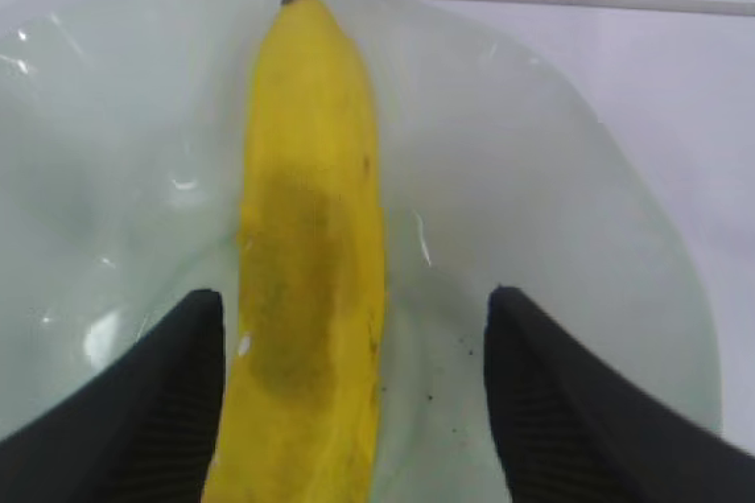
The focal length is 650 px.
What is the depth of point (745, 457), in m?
0.068
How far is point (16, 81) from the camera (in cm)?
16.2
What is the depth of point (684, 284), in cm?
22.6
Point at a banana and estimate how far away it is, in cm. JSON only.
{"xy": [312, 252], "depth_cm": 15.9}
